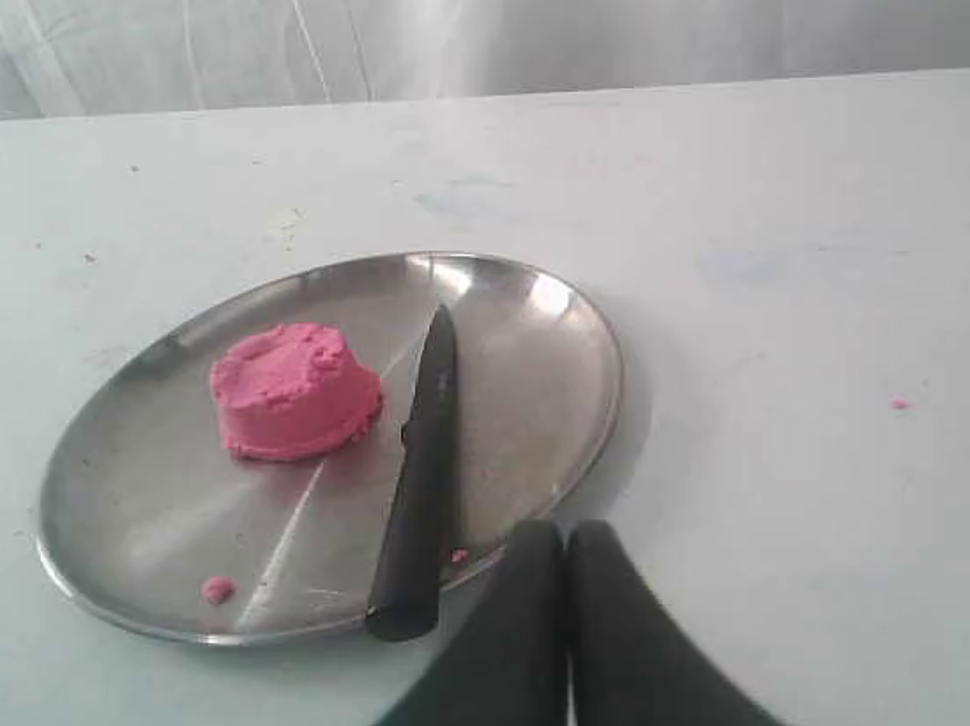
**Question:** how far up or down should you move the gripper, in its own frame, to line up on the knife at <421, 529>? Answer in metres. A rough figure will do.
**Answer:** Move 0.10 meters down.

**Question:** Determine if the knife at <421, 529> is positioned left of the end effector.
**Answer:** yes

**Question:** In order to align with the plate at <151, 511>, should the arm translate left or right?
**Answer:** Left.

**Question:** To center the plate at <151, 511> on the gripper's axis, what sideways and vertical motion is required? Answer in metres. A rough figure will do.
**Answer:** Shift 0.16 meters left and 0.12 meters down.

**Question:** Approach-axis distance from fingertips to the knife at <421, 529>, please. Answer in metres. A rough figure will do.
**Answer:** Around 0.18 meters forward.

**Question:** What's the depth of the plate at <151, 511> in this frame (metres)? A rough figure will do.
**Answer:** Looks like 0.37 meters.

